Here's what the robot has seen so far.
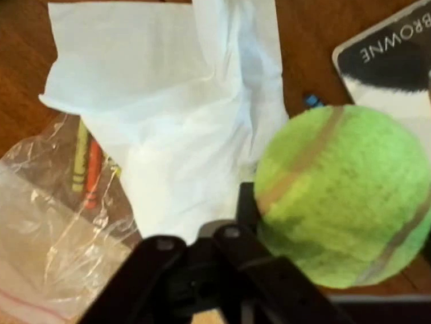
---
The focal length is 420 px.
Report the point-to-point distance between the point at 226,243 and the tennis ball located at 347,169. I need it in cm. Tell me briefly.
My estimate is 4.1 centimeters.

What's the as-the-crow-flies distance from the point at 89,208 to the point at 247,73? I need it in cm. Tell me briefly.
About 15.9 centimeters, straight-line.

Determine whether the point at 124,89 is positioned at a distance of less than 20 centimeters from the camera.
No

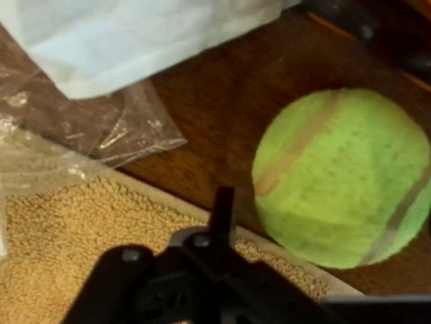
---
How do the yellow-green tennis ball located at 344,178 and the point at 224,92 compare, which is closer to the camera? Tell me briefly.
Pretty sure it's the yellow-green tennis ball located at 344,178.

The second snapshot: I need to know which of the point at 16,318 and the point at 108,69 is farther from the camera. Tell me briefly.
The farther one is the point at 16,318.

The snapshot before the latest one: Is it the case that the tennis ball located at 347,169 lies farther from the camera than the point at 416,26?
No

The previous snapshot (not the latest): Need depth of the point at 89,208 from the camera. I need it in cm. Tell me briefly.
33.2 centimeters.

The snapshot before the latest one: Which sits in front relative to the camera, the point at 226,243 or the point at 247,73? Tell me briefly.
The point at 226,243, by the look of it.

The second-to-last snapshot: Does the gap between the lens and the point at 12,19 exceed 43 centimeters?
No

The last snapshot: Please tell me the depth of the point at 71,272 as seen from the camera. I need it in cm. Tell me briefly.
Estimated at 18.6 centimeters.

